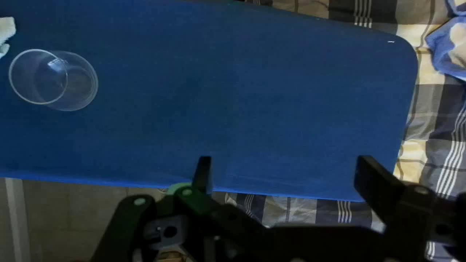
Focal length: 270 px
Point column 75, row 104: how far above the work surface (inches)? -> It's 0.7 inches up.
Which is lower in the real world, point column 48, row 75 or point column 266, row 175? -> It's point column 266, row 175.
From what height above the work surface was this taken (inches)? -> The camera is at 19.2 inches.
